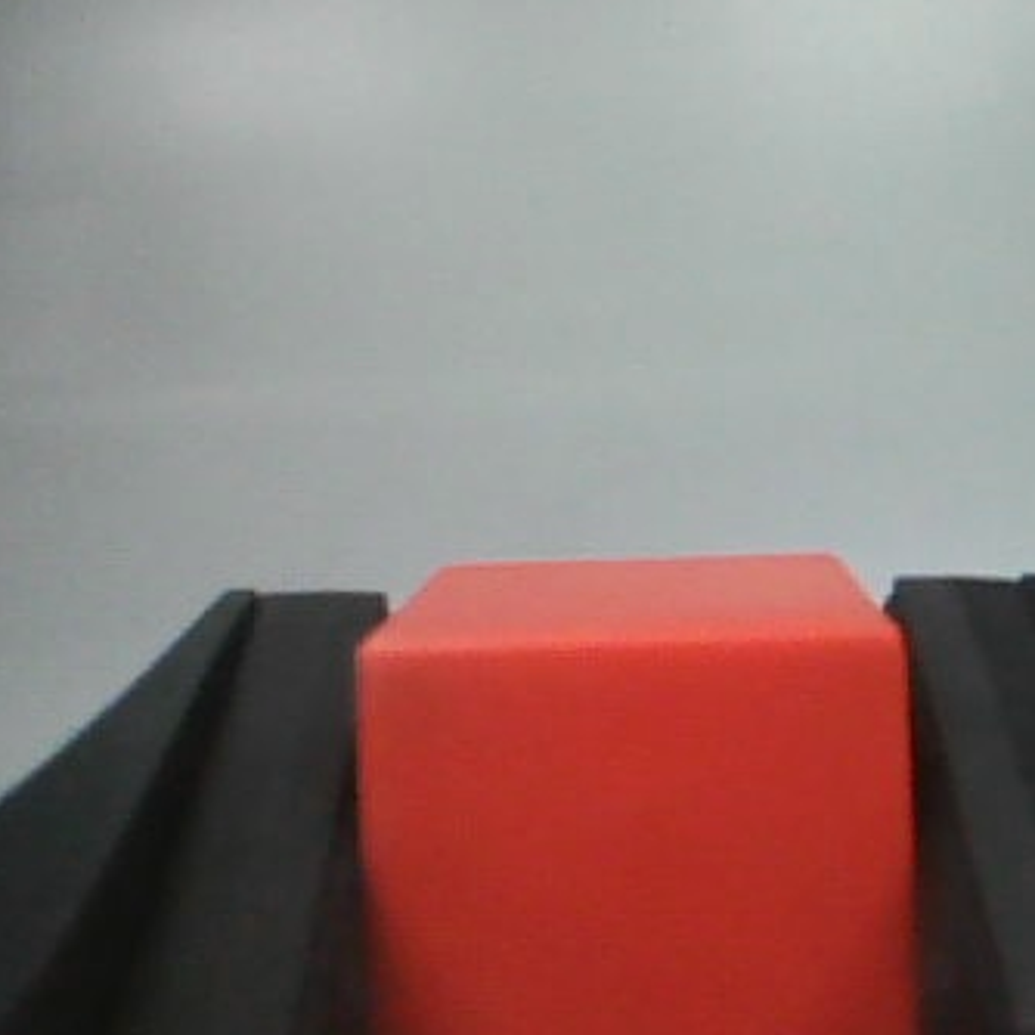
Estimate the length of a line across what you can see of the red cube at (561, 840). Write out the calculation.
Physical size ≈ 3.2 cm
Endpoints: (364, 846), (909, 832)
Size in the image = √((909 - 364)² + (846 - 832)²) = 545 px
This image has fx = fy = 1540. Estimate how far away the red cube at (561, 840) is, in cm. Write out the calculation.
Distance = focal length · physical size / size in the image = 1540 · 3.2 / 545 = 9.0 cm
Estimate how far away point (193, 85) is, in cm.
142.2
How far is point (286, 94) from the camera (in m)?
1.419
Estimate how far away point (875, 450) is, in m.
1.235
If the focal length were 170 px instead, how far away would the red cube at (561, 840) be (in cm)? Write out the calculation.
Distance = focal length · physical size / size in the image = 170 · 3.2 / 545 = 1.0 cm
